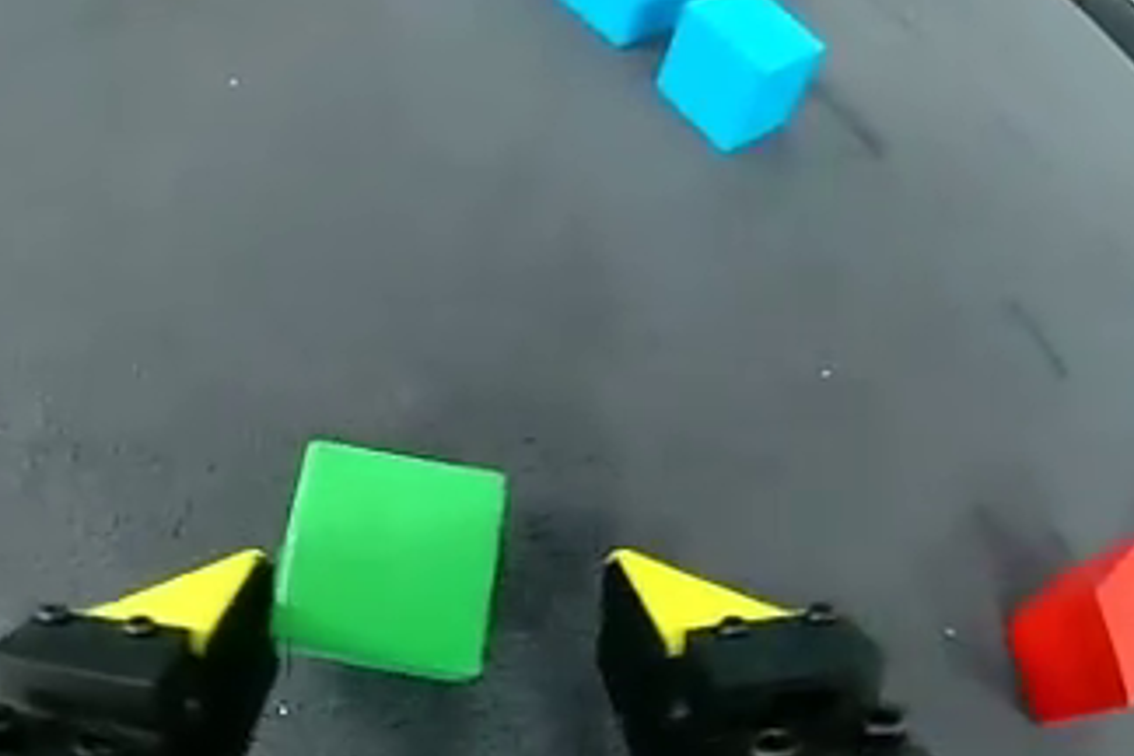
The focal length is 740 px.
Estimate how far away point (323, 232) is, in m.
0.157
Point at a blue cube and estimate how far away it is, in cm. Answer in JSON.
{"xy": [740, 68], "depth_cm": 16.6}
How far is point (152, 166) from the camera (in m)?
0.162
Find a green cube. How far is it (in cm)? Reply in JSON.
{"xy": [390, 533], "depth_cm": 9.5}
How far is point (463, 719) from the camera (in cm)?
10.9
